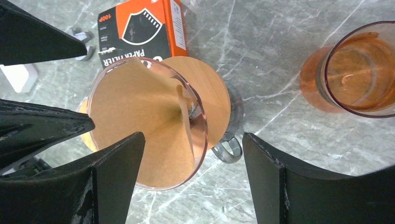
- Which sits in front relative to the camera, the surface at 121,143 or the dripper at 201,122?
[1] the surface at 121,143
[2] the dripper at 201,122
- 1
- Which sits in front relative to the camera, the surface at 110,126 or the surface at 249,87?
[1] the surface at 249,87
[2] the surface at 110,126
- 2
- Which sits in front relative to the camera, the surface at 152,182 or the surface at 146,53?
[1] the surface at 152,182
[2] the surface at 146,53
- 1
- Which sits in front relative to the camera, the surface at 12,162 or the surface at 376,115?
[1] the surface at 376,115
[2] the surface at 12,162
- 2
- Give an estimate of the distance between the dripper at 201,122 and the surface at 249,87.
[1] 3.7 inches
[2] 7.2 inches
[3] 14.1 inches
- 2
